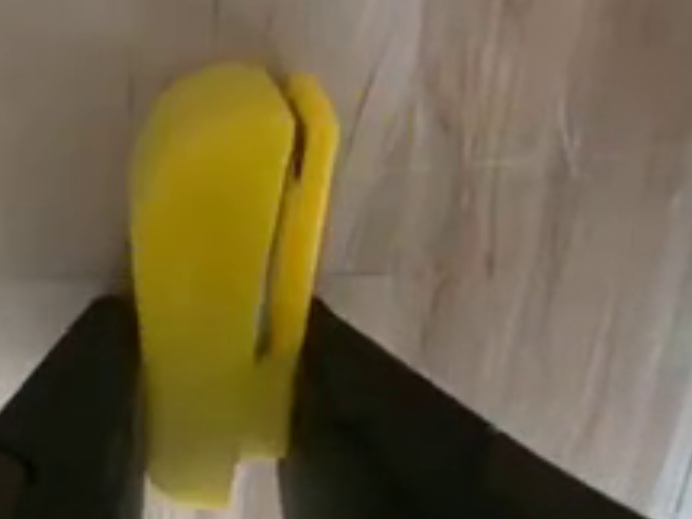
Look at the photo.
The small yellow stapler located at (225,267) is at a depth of 92 millimeters.
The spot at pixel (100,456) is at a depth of 71 millimeters.
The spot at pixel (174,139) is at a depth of 84 millimeters.
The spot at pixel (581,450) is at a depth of 121 millimeters.
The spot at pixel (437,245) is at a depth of 104 millimeters.
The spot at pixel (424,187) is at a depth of 101 millimeters.
